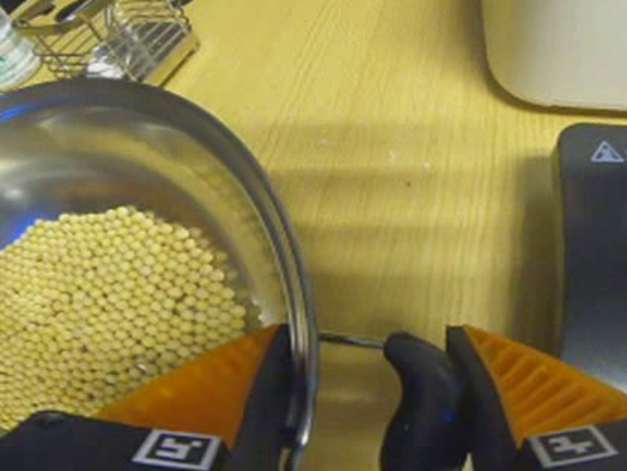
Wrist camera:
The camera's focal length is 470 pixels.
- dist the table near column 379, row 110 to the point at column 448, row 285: 124 mm.
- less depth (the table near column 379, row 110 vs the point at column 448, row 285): The point at column 448, row 285.
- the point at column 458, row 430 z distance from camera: 102 mm.
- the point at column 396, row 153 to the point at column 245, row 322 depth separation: 53 mm.
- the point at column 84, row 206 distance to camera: 219 mm.
